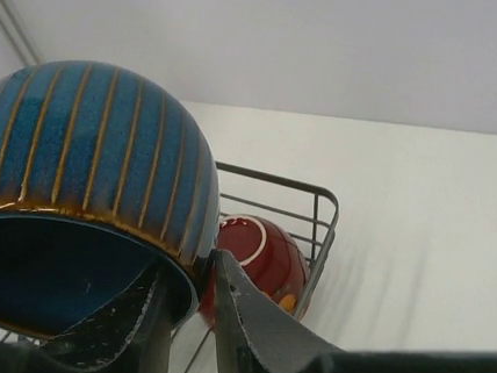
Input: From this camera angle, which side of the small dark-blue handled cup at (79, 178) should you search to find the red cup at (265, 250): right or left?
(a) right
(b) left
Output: a
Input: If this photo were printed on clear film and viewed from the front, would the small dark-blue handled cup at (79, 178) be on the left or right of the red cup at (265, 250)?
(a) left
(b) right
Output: a
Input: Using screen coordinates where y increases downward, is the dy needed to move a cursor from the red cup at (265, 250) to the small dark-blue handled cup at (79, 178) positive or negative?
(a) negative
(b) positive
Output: a
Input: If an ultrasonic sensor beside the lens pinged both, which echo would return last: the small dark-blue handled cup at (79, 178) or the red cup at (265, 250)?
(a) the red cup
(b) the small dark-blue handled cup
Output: a
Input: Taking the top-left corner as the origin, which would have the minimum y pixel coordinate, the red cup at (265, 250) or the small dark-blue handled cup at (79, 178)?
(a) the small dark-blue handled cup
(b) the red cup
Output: a
